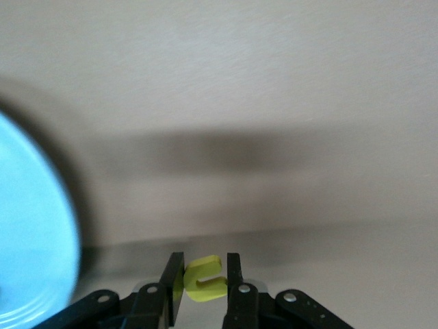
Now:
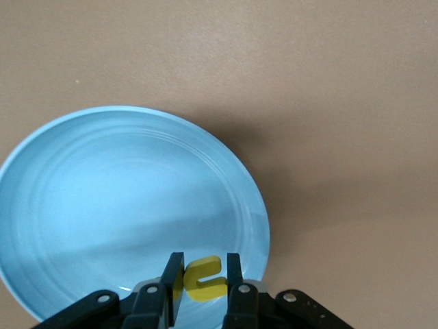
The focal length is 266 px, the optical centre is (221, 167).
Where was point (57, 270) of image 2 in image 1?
out of view
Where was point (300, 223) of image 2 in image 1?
[138, 238]
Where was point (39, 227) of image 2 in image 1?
out of view
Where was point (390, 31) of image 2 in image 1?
[242, 23]
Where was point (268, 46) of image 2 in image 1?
[97, 25]
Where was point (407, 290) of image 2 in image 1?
out of view
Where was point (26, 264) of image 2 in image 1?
out of view
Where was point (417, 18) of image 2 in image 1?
[274, 13]
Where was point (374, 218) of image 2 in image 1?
[228, 244]
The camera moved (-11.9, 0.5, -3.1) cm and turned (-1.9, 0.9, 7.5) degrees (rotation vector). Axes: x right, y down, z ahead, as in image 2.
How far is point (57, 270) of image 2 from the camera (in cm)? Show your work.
In image 1: out of view, so can't triangulate
Depth ~ 20.9 cm
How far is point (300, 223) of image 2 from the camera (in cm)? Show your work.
In image 1: (138, 238)
Lens distortion: small
With the camera's turn undone = (138, 238) rotated by (1.9, -0.9, -7.5) degrees = (144, 239)
Parallax in x = 144 - 300 = -156 px
Pixels from centre = 144 - 221 = -77 px
Depth = (focal length * move right - pixels from centre * move ahead) / parallax = (266 * (-11.9) - (-77) * (-3.1)) / (-156) = (-3165.4 - 238.7) / (-156) = -3404.1 / (-156) = 21.8 cm
